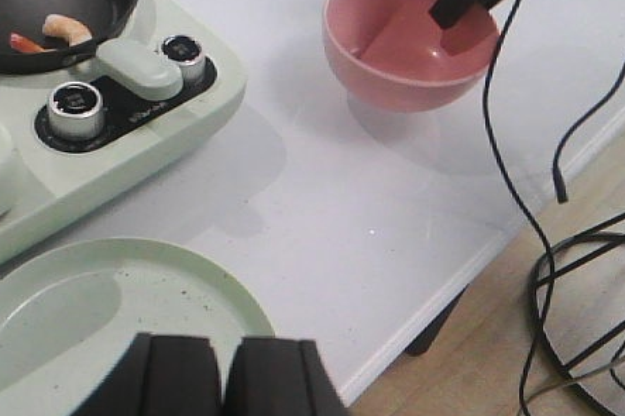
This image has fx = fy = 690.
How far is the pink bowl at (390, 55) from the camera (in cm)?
53.4
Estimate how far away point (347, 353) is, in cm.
42.9
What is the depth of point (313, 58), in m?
0.592
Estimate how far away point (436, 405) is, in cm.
125.6
